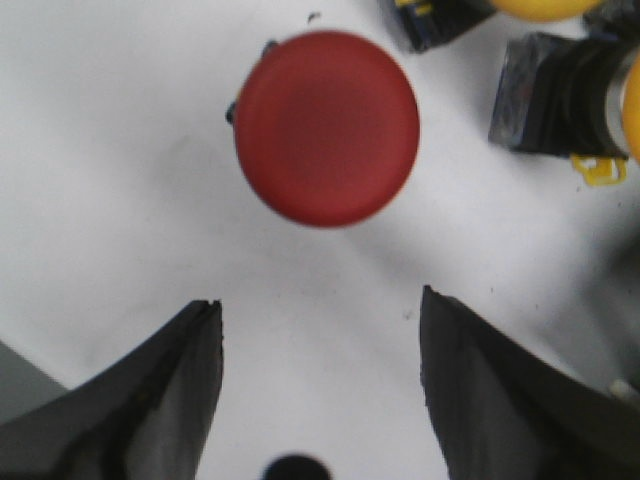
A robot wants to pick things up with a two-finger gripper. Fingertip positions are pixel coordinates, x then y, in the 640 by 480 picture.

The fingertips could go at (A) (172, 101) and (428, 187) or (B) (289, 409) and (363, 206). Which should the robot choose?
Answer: A

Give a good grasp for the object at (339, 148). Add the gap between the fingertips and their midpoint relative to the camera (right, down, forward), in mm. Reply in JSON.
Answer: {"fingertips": [[268, 238], [362, 8]], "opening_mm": 63, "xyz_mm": [-2, -23, 126]}

